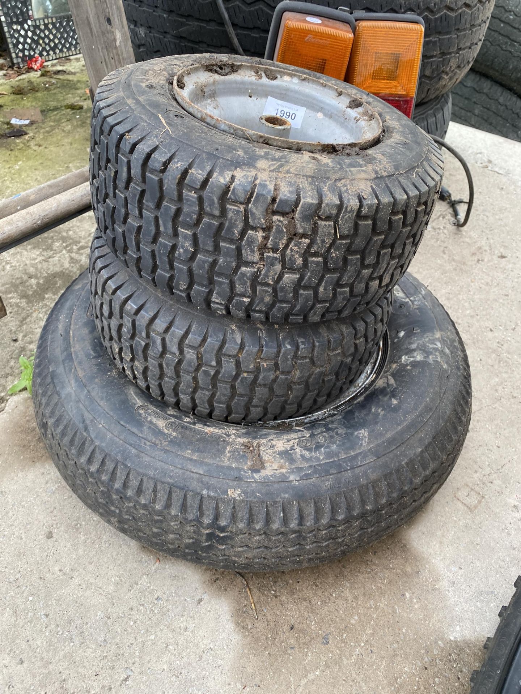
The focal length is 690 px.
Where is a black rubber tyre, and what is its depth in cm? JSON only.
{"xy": [255, 464], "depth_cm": 91.0}
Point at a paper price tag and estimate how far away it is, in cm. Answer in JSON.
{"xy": [285, 111], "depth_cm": 103.4}
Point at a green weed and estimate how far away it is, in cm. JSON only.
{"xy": [24, 376], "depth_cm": 122.4}
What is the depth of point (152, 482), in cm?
89.6
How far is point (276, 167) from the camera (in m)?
0.80
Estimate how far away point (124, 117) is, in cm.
84.1
